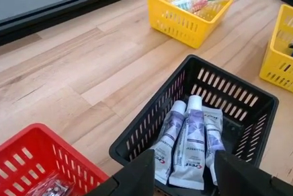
Lining my fingers up with the black bin at (219,101) takes a sideways move of 5 centimetres to the right.
Measured from the camera, the black bin at (219,101) is 27 centimetres away.
